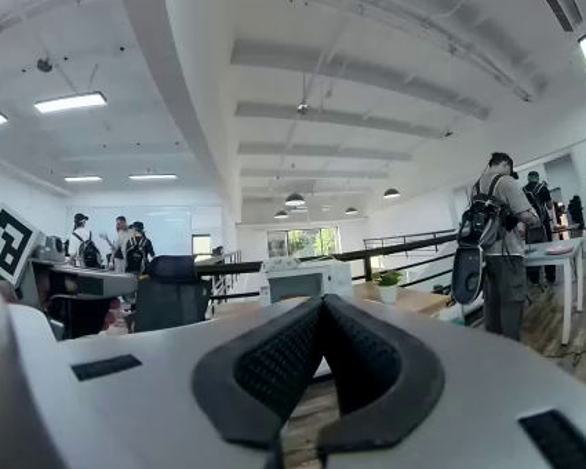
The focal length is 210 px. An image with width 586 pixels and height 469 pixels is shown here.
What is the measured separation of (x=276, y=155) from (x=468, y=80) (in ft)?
14.958

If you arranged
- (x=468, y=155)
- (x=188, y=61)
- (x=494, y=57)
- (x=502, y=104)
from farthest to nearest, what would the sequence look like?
(x=468, y=155), (x=502, y=104), (x=494, y=57), (x=188, y=61)

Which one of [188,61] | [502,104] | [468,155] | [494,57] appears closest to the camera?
[188,61]

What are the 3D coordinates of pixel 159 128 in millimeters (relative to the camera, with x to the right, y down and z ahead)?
(-2942, -2096, 3802)

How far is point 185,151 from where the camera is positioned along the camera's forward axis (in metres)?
4.696

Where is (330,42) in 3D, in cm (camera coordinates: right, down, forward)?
(40.7, -246.4, 196.7)

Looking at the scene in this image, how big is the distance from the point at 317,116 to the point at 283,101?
794 mm

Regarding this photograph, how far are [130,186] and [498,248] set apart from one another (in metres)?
7.371

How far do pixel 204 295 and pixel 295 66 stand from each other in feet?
9.710

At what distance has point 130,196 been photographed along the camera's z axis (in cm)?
514.7

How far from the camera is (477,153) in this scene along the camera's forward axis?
3.671 meters

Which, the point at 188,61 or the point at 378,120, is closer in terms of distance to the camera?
the point at 188,61

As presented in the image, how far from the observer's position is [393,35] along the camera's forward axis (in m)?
1.735

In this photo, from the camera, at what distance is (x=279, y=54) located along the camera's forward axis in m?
2.254

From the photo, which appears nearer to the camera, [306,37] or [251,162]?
[306,37]

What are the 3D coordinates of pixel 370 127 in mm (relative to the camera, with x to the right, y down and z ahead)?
(1685, -2345, 3999)

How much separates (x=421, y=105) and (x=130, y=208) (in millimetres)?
7691

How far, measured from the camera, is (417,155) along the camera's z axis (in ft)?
18.019

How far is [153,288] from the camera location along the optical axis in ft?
3.959

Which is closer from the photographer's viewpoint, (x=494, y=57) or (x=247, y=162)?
(x=494, y=57)

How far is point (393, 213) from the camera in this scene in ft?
20.413

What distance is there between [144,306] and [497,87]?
5.894 m

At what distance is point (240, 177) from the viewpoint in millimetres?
5864
